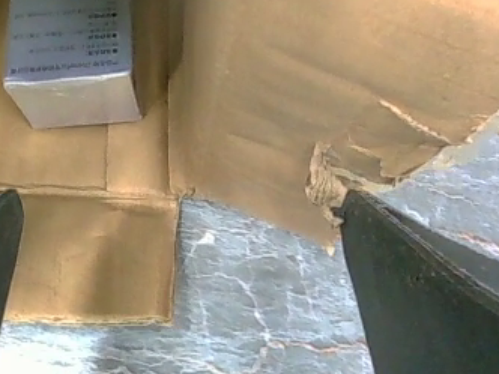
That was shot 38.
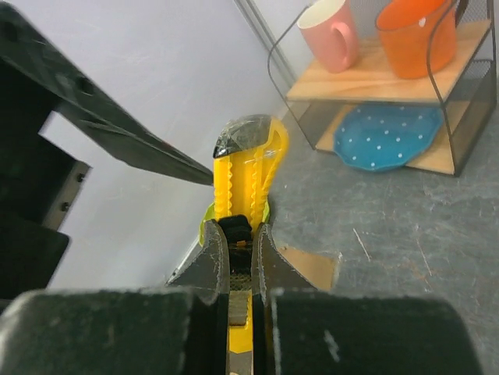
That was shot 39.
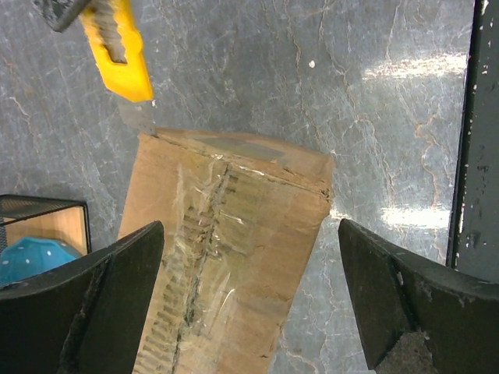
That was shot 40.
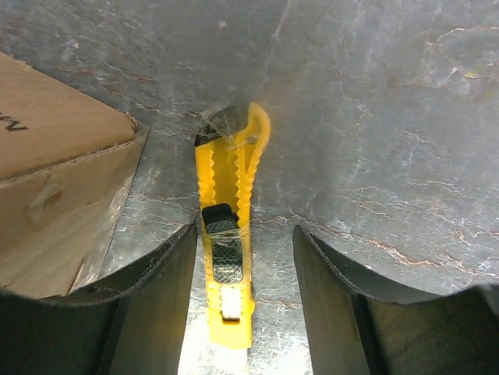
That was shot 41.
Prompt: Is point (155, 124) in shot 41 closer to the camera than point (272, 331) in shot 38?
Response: yes

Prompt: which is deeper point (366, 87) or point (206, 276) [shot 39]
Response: point (366, 87)

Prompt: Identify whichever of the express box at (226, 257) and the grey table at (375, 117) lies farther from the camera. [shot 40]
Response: the grey table

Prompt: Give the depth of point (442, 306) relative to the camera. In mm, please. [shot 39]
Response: 33 mm

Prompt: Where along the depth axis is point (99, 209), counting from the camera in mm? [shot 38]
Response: 219 mm

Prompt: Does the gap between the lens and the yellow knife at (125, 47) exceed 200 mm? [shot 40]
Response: no

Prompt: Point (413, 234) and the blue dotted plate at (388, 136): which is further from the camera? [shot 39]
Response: the blue dotted plate at (388, 136)

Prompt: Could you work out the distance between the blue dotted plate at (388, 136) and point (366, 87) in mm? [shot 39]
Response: 142 mm

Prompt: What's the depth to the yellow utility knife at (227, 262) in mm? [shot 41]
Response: 147 mm

